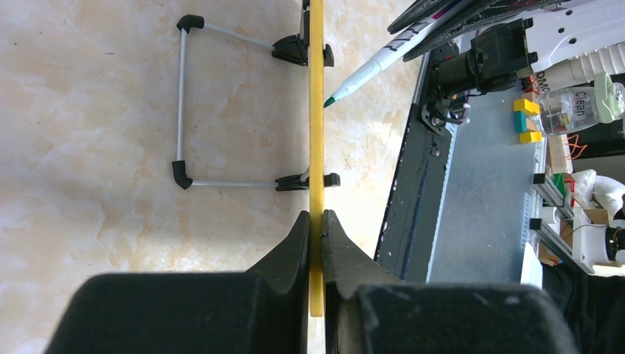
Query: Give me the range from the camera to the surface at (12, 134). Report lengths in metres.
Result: The camera is 0.213 metres from the surface at (12, 134).
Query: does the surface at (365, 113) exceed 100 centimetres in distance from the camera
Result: No
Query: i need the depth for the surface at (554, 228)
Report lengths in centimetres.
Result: 89.4 centimetres from the camera.
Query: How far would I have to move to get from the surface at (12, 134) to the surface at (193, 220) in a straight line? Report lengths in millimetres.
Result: I'd say 137 millimetres.
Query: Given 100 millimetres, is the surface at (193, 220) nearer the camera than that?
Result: No
